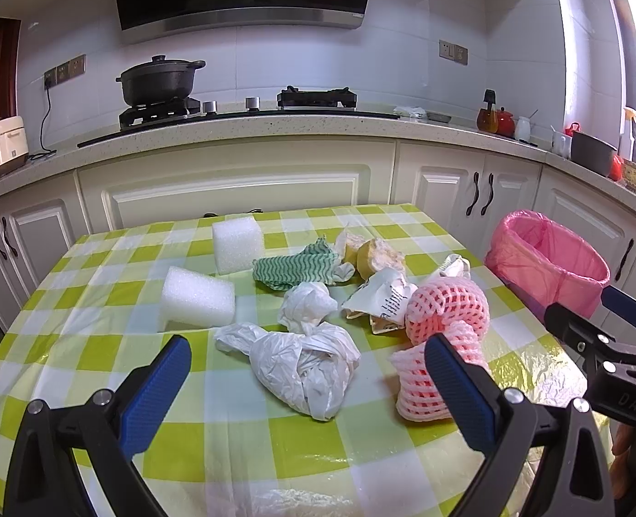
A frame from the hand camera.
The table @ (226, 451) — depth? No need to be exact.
18cm.
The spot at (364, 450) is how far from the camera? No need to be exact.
19cm.
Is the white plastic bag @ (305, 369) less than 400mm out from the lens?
Yep.
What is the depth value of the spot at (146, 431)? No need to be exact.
7cm.
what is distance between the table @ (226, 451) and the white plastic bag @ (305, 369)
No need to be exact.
10cm.
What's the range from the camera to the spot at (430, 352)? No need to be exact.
11cm.
